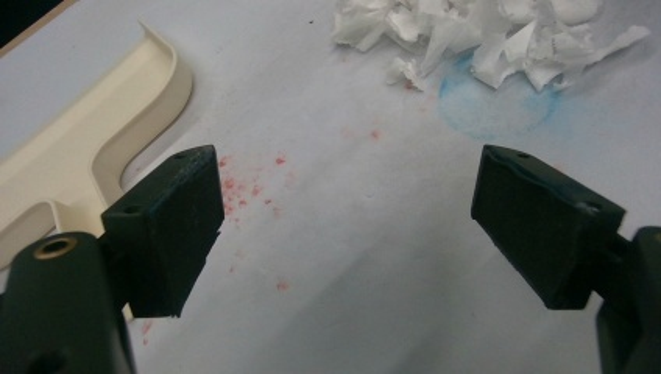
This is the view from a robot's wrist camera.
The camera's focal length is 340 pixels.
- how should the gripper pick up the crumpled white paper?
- Pinch lightly so it doesn't tear.
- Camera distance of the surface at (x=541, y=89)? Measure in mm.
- 137mm
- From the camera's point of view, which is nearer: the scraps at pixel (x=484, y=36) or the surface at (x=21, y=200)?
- the scraps at pixel (x=484, y=36)
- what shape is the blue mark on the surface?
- It's a rough ring.
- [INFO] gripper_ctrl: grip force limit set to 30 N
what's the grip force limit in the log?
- 30 N
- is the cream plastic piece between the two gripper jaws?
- No, it's off to the left.
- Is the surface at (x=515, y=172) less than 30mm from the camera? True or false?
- false
